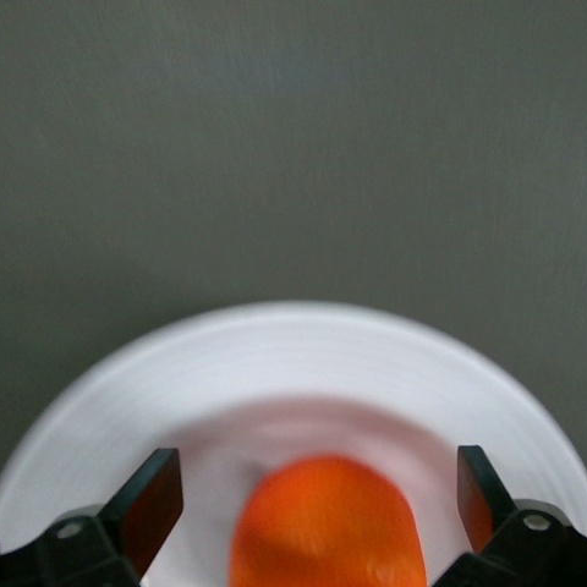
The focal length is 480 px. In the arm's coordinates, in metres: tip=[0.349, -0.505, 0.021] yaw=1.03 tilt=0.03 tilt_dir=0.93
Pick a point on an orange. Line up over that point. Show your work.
Orange: at (329, 520)
Where the gripper would land: (321, 477)
Gap right in the image ≈ 0.003 m
Gap up in the image ≈ -0.005 m
Image right, in the arm's axes = (cos(yaw), sin(yaw)) = (cos(1.03), sin(1.03)) = (0.515, 0.857)
Image up, in the arm's axes = (-sin(yaw), cos(yaw)) = (-0.857, 0.515)
Move = gap right * image right + gap up * image up = 0.003 * (0.515, 0.857) + (-0.005) * (-0.857, 0.515) = (0.006, 0.000) m
Goal = tip + move = (0.349, -0.505) + (0.006, 0.000) = (0.355, -0.505) m
Length of the move = sqrt(0.006^2 + 0.000^2) = 0.006 m
Lined up before moving (within 0.02 m)? 0.006 < 0.02, so yes
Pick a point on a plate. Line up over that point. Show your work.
Plate: at (299, 355)
Where the gripper would land: (321, 477)
Gap right in the image ≈ -0.007 m
Gap up in the image ≈ 0.043 m
Image right, in the arm's axes = (cos(yaw), sin(yaw)) = (cos(1.03), sin(1.03)) = (0.515, 0.857)
Image up, in the arm's axes = (-sin(yaw), cos(yaw)) = (-0.857, 0.515)
Move = gap right * image right + gap up * image up = -0.007 * (0.515, 0.857) + 0.043 * (-0.857, 0.515) = (-0.040, 0.016) m
Goal = tip + move = (0.349, -0.505) + (-0.040, 0.016) = (0.309, -0.489) m
Length of the move = sqrt((-0.040)^2 + 0.016^2) = 0.043 m
Lined up before moving (within 0.02 m)? 0.043 >= 0.02, so no
